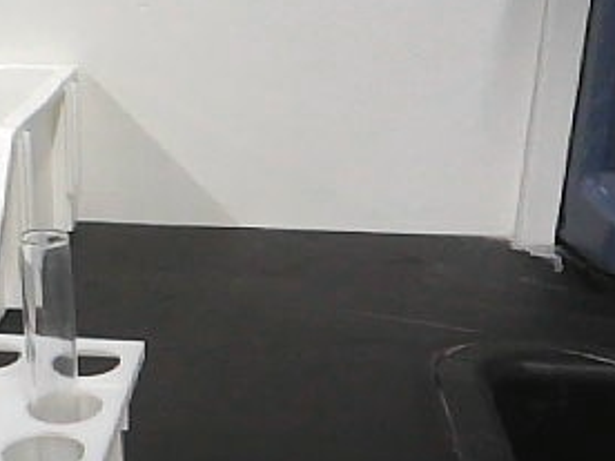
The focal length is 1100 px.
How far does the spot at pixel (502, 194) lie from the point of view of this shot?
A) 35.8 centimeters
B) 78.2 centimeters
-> B) 78.2 centimeters
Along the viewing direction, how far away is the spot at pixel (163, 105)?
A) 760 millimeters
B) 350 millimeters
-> A) 760 millimeters
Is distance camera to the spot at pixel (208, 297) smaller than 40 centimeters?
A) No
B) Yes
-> A) No
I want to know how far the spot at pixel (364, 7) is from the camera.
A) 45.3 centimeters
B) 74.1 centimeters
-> B) 74.1 centimeters
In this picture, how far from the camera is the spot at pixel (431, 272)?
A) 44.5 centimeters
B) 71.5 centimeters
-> B) 71.5 centimeters
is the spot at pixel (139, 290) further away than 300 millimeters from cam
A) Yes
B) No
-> A) Yes
